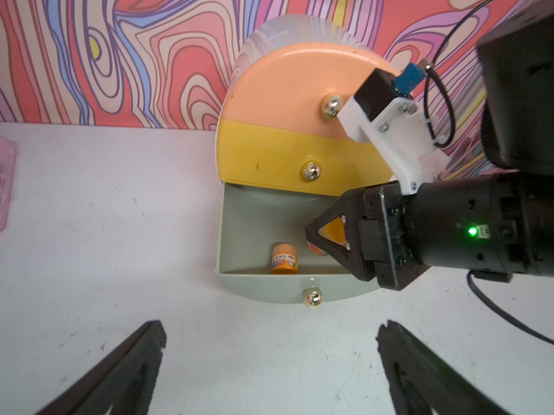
1. What is the depth value of pixel (74, 149) (millimetres)? Number only.
415
2. I need to know: is pixel (404, 244) over 100 millimeters from the camera?
yes
3. What is the depth value of pixel (131, 222) (millimetres)? Number only.
340
4. Pixel (447, 236) and pixel (295, 130): how much farther off is the second one (millimetres)? Number only.
92
5. What's the z-distance of pixel (326, 289) from the camera (millimetres)? Number only.
274
6. Pixel (134, 106): less than 800 millimeters from camera?
yes
7. Roughly how far is pixel (447, 236) from pixel (295, 130) in the actual scene (millimetres)? Number only.
161
